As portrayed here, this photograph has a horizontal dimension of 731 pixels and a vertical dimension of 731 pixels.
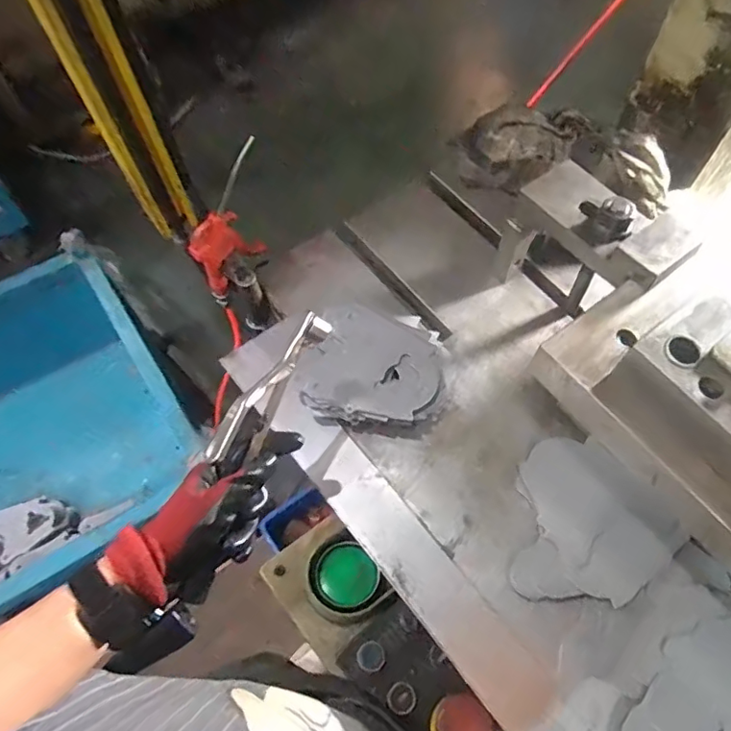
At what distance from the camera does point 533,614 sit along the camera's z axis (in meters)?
0.510

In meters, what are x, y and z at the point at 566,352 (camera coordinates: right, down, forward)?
(0.187, -0.012, 0.486)

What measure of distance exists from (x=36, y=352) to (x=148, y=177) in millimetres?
1123

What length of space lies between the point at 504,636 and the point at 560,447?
20.8cm

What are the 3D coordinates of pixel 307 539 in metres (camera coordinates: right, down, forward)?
(-0.066, 0.207, 0.633)

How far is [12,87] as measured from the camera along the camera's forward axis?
2104 millimetres

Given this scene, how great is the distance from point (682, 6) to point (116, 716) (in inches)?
36.53

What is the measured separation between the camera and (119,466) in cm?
146.7

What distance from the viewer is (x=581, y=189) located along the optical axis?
603 mm

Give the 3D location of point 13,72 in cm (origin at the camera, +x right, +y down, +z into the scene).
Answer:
(-123.6, -103.2, 205.5)

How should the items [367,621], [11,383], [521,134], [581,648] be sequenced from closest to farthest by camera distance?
[581,648] < [367,621] < [521,134] < [11,383]

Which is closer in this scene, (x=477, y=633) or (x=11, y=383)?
(x=477, y=633)

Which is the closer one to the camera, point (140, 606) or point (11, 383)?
point (140, 606)

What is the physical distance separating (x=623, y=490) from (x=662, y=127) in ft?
1.861

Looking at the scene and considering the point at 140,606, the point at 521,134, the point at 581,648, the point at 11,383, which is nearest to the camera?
the point at 140,606

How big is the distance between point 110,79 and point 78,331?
1.194 metres

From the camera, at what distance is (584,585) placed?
50.6 centimetres

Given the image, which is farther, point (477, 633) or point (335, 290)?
point (335, 290)

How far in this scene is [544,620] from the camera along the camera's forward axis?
1.663 feet

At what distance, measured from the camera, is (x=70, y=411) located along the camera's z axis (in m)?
1.632

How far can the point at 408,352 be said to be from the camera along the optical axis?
0.610 meters

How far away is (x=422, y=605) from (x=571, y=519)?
17.7 centimetres

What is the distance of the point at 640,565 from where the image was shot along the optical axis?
51.3 centimetres
